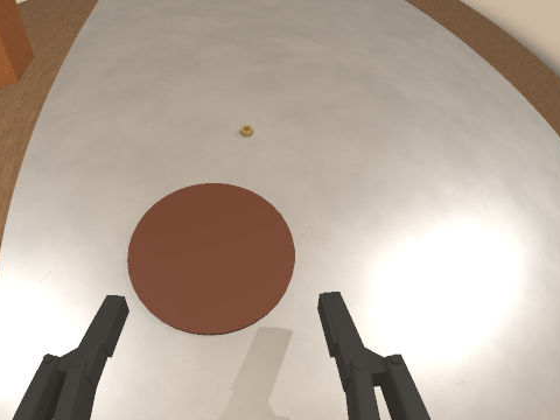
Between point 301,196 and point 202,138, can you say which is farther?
point 202,138

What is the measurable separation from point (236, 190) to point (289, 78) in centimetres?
16.1

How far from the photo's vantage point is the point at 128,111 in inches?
10.03

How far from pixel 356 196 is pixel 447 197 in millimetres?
85

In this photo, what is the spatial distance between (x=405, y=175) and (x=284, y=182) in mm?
103

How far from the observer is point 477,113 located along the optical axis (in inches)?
12.87

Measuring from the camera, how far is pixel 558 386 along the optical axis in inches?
5.78

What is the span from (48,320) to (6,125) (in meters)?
1.666

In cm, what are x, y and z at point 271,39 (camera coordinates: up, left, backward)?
(21.9, 0.8, -36.1)

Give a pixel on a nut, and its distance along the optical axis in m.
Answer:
(249, 131), 0.244 m

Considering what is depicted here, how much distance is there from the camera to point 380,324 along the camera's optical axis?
0.171 m

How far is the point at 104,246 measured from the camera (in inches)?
7.01

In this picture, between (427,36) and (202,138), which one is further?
(427,36)

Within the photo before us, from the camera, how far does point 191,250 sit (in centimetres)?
18.1

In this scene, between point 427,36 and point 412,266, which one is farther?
point 427,36

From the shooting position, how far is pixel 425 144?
0.272 meters

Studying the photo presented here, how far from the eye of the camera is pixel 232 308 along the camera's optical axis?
0.164 m

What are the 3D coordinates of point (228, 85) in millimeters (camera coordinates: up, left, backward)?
(122, 50, -288)

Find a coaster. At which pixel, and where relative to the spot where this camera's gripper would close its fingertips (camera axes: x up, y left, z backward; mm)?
(211, 259), offset (17, 11, -34)
